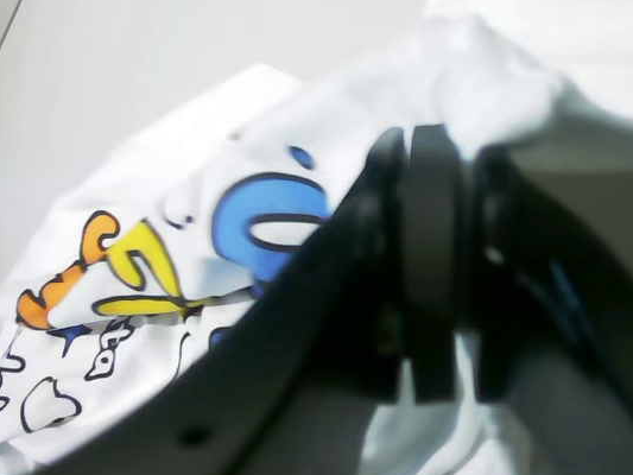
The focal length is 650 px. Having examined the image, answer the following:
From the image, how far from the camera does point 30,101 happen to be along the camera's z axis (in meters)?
0.609

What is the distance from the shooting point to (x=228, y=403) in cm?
6.8

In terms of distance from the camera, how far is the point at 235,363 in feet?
0.241

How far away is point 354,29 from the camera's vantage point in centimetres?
30.5

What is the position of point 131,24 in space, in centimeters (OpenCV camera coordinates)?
(-11.8, -14.4, 47.9)

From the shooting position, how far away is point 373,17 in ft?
0.969

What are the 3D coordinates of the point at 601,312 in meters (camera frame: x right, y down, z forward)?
(0.033, 0.009, 0.070)

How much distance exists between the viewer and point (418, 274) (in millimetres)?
95

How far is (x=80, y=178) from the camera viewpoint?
20.71 inches

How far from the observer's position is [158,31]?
449mm

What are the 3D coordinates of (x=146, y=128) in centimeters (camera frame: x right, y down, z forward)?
(-10.2, -7.0, 45.5)

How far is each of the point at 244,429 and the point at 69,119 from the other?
0.523m

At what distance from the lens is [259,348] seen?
75 millimetres
